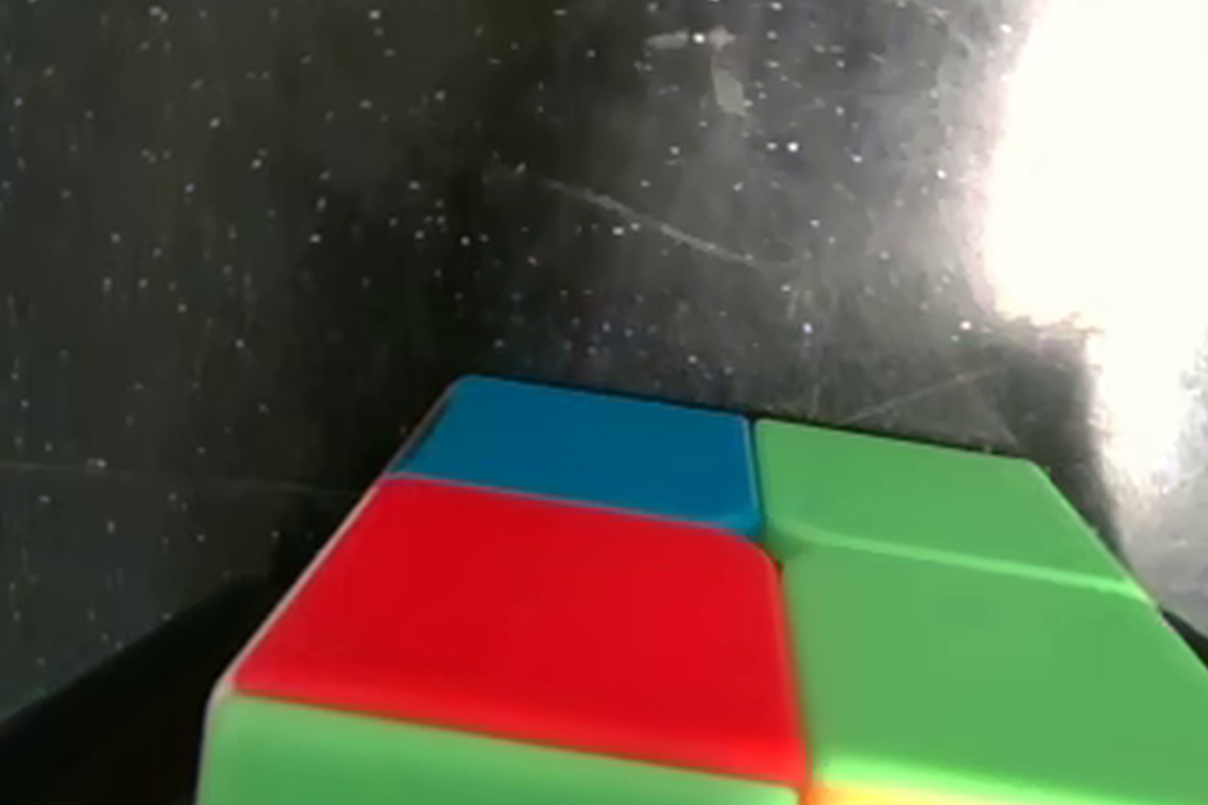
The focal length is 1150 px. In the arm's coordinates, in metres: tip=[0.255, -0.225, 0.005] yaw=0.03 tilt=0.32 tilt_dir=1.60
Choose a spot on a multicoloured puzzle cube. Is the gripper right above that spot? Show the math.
Multicoloured puzzle cube: pixel (681, 645)
Where the gripper would land: (712, 599)
Gap right in the image ≈ -0.001 m
Gap up in the image ≈ 0.018 m, after correcting for the viewing angle (in raw pixels, the point is below the landing spot)
Image right, in the arm's axes = (cos(yaw), sin(yaw)) = (cos(0.03), sin(0.03)) = (1.000, 0.030)
Image up, in the arm's axes = (-sin(yaw), cos(yaw)) = (-0.030, 1.000)
Move = gap right * image right + gap up * image up = -0.001 * (1.000, 0.030) + 0.018 * (-0.030, 1.000) = (-0.002, 0.018) m
New position = tip + move = (0.255, -0.225) + (-0.002, 0.018) = (0.253, -0.207) m
Length of the move = sqrt((-0.002)^2 + 0.018^2) = 0.018 m
Lined up (within 0.02 m)? 0.018 < 0.02, so yes
